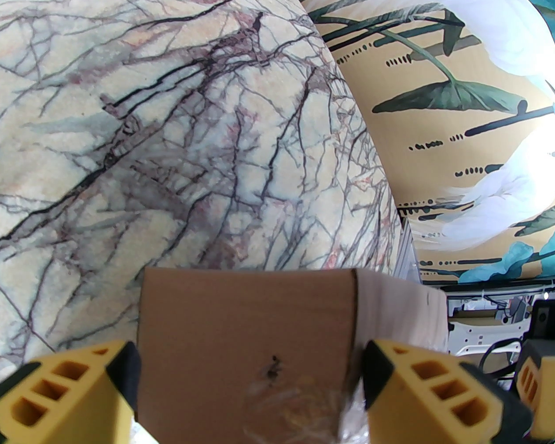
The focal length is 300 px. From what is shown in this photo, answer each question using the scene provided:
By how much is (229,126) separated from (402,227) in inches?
21.70

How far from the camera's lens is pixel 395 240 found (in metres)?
0.61

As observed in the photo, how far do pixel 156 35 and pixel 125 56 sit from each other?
4.3 cm

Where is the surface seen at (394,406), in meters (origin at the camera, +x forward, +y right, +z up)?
(0.068, 0.036, -0.055)

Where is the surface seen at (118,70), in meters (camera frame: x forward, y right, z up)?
(0.184, -0.124, 0.121)

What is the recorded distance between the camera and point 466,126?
1.558ft

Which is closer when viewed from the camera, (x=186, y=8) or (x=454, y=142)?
(x=186, y=8)

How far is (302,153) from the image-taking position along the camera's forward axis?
35.9cm

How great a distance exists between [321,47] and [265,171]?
0.981 ft

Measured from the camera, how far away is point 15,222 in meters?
0.13

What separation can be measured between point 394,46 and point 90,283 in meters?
0.59

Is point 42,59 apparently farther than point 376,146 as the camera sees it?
No

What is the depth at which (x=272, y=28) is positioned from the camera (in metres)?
0.34

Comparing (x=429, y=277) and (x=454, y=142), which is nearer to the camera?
(x=454, y=142)

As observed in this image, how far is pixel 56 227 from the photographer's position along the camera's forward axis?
14.9cm

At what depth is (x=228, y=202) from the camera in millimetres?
264

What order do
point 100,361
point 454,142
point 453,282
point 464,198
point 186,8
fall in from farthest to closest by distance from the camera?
point 453,282
point 464,198
point 454,142
point 186,8
point 100,361

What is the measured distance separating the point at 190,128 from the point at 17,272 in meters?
0.18

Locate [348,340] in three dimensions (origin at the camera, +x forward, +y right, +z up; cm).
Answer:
(8.9, 2.4, -3.9)

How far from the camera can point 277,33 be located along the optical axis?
34.7cm

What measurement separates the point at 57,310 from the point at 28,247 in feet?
0.15

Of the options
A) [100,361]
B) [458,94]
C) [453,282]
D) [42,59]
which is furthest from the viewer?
[453,282]

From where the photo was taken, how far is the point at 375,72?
19.85 inches
